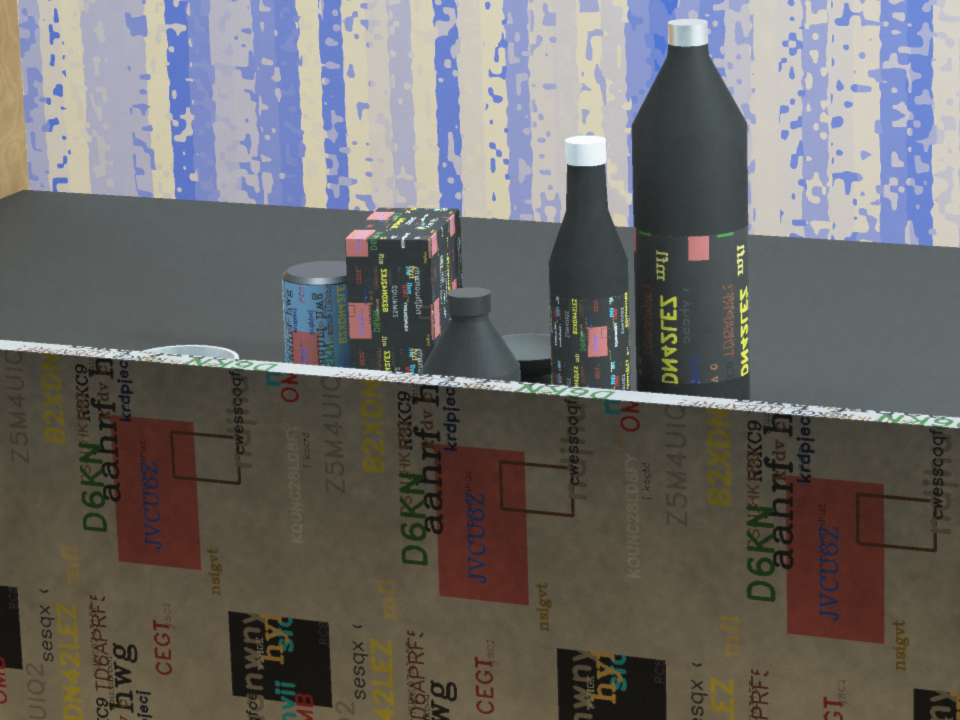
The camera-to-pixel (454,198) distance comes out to 5.3 metres.
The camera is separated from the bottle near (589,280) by 2.6 metres.
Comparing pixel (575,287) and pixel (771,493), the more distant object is pixel (575,287).
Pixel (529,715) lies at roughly 2.1 metres from the camera.
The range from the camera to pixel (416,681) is 2.1 metres.
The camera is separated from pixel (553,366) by 2.6 metres.
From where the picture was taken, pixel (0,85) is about 3.6 metres away.
